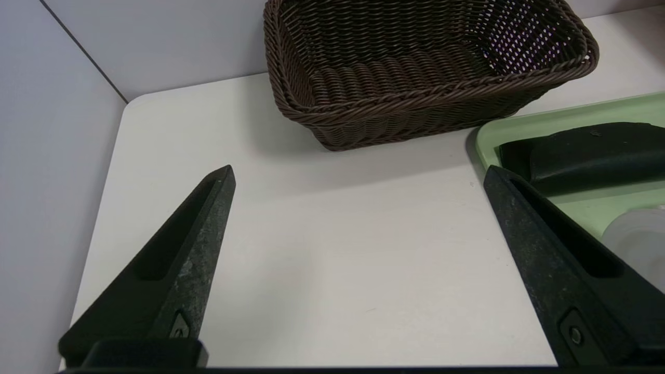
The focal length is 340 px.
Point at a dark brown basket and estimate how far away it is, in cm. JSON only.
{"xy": [396, 70], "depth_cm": 43.3}
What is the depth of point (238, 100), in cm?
44.9
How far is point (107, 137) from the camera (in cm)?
42.6
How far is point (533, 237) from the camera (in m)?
0.09
